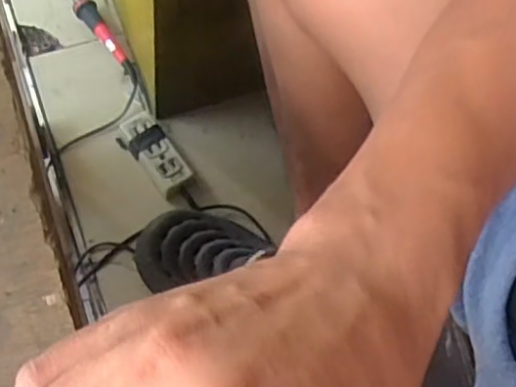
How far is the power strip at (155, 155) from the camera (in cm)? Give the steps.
Edge pixels: (127, 119), (185, 186)
Physical size ~ 10.9 cm
Apparent size = sqrt((185 - 127)**2 + (186 - 119)**2) = 89 px
Focal length ~ 660 px
Depth = focal length * physical size / apparent size = 660 * 10.9 / 89 = 80.8 cm
